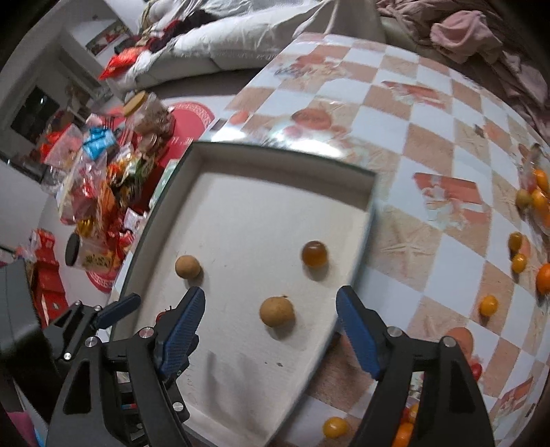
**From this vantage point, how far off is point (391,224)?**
170 mm.

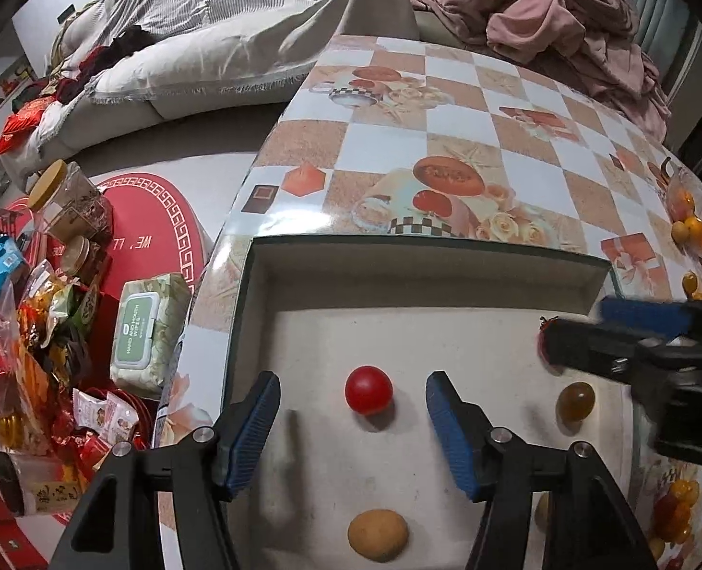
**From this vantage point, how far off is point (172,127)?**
1106 mm.

